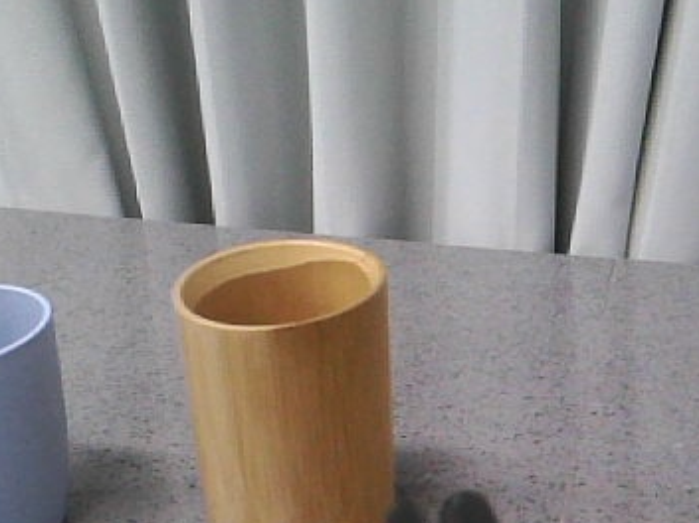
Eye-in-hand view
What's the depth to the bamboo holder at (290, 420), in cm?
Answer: 35.1 cm.
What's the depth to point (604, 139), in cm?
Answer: 65.8 cm.
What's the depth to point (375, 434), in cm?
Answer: 37.5 cm.
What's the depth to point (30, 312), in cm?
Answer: 43.2 cm.
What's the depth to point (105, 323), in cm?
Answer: 63.8 cm.
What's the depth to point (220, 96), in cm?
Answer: 75.3 cm.
